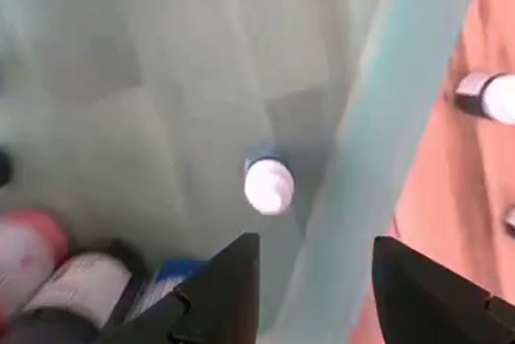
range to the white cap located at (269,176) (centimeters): 16
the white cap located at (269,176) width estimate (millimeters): 17
